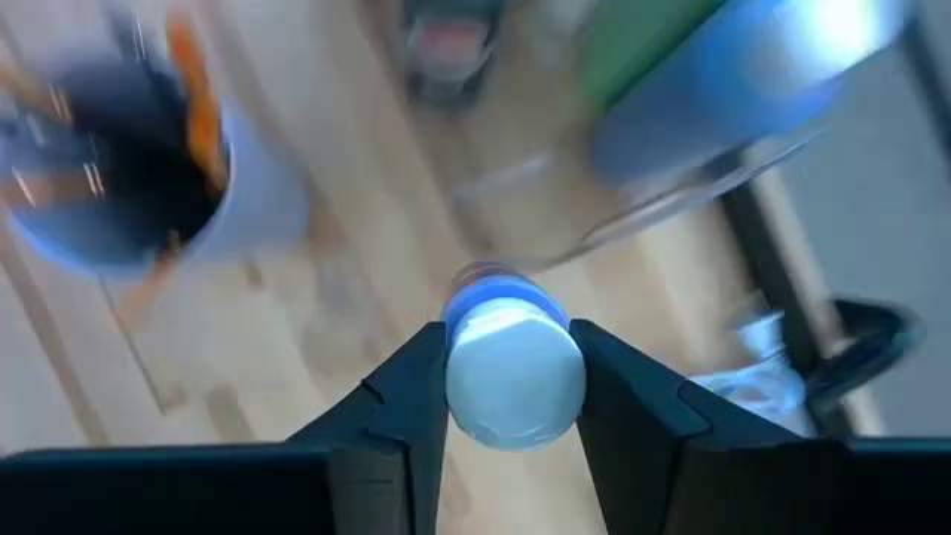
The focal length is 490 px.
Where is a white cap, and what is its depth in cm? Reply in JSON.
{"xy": [516, 361], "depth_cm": 9.1}
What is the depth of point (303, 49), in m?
0.284
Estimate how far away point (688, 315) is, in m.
0.305
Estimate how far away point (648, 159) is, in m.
0.235
